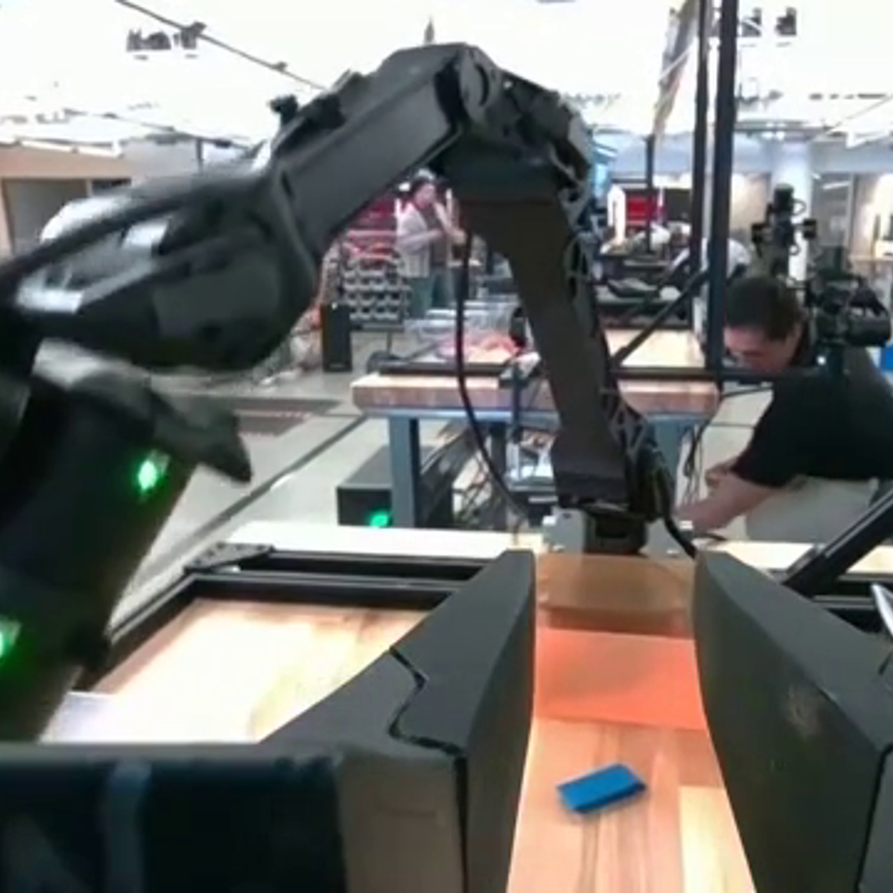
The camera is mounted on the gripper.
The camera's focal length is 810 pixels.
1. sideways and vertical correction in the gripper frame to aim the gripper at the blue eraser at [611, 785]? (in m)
0.022m to the right; 0.284m down
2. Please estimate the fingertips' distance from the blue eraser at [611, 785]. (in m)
0.396m
